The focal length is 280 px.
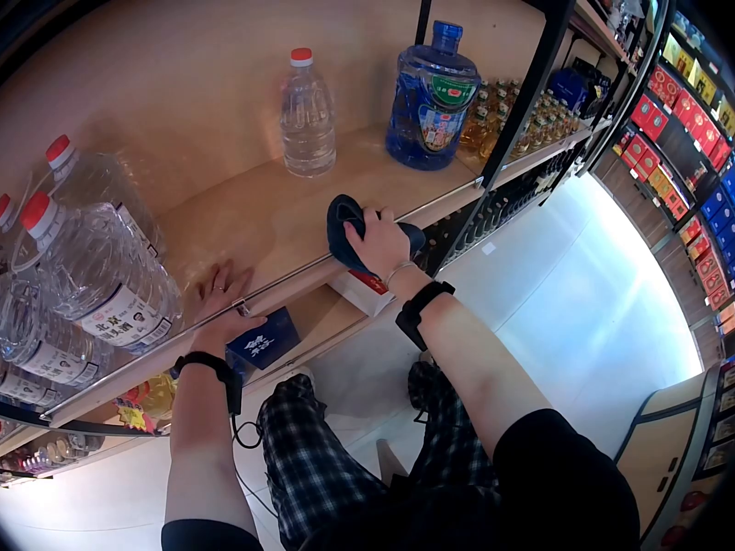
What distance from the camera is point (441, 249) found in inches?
40.46

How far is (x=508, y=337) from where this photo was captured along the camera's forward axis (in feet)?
4.370

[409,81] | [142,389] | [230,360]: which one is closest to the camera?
[409,81]

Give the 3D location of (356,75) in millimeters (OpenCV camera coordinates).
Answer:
(-18, -468, 542)

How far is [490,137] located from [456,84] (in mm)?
255

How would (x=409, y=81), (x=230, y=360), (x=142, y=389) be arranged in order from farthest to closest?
(x=230, y=360) > (x=142, y=389) > (x=409, y=81)

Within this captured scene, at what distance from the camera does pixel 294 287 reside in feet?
1.519

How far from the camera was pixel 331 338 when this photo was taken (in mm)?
961

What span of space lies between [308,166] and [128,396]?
0.797m

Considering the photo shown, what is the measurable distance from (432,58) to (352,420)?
3.833ft

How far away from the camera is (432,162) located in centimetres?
64.5

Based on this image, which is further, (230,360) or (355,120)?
(230,360)

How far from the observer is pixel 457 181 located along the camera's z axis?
611 mm

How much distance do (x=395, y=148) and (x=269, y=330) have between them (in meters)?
0.559

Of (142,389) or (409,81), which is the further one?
(142,389)

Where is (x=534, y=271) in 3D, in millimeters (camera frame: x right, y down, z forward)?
(1058, -17, 1557)

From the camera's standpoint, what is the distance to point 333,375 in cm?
105.4

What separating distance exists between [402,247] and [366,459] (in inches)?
33.94

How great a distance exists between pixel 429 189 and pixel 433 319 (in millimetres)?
345

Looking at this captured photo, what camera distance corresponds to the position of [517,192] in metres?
1.341

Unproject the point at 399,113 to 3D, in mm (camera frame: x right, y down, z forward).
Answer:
(75, -355, 548)

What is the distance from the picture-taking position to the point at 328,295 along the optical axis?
1040 mm

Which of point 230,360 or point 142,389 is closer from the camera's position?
point 142,389
